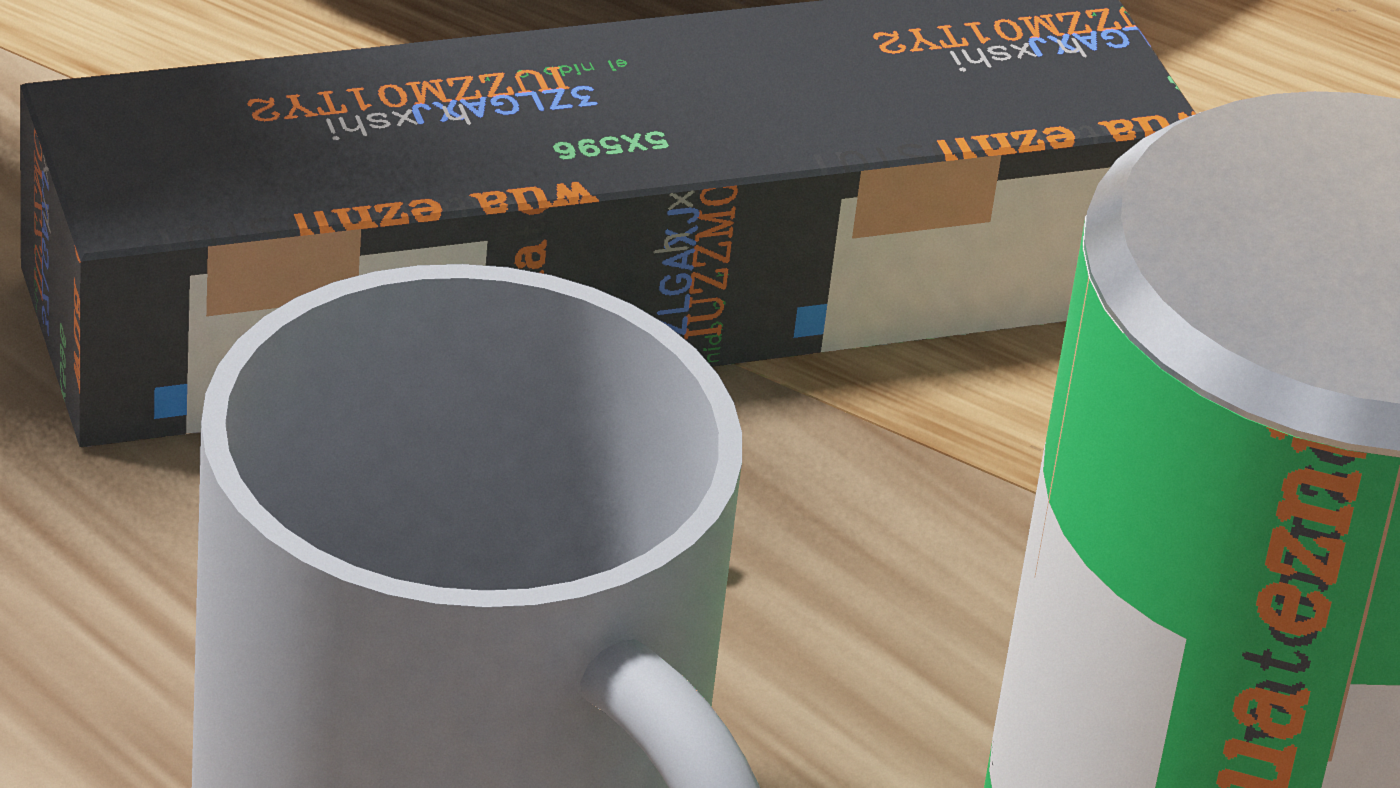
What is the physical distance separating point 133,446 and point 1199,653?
19.2 cm

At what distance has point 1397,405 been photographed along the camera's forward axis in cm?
53.7

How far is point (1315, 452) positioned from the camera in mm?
539

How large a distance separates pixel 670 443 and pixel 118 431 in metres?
0.119

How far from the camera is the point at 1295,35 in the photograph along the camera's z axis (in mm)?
799

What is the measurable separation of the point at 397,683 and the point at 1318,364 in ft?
0.392

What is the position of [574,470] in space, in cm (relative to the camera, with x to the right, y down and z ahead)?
(-1.7, 1.0, 61.2)

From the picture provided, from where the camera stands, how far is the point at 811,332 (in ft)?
2.329

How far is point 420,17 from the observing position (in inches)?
30.66

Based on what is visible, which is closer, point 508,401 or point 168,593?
point 508,401

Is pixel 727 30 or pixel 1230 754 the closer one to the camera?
pixel 1230 754

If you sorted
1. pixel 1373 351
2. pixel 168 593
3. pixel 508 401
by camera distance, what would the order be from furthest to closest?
pixel 168 593
pixel 508 401
pixel 1373 351

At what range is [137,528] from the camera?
667 mm

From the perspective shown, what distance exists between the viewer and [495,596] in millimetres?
546

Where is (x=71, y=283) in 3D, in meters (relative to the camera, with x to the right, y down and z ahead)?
(-0.094, -0.016, 0.667)

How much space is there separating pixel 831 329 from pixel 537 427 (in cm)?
11.1

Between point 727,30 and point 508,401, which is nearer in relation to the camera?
point 508,401

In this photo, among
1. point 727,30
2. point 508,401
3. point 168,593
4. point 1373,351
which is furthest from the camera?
point 727,30

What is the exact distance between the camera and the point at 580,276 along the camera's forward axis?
68.8 cm

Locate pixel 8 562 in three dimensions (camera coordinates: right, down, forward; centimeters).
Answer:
(-10.2, 2.5, 65.8)

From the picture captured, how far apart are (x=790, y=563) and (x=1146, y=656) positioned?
4.46 inches

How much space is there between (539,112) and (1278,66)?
0.160 metres

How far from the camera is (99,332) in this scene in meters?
0.666
